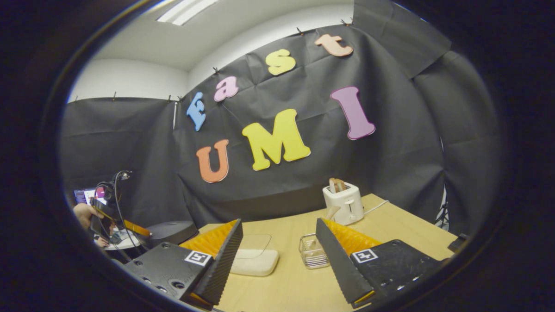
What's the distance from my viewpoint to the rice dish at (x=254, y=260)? about 38 centimeters
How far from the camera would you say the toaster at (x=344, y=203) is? about 50 centimeters
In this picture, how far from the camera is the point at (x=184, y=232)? about 36 centimeters
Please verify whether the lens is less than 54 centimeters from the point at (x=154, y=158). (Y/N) N
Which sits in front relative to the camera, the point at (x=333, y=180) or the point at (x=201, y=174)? the point at (x=333, y=180)
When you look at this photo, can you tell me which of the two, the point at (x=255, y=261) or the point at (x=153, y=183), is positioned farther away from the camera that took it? the point at (x=153, y=183)
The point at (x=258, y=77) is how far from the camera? about 92 centimeters
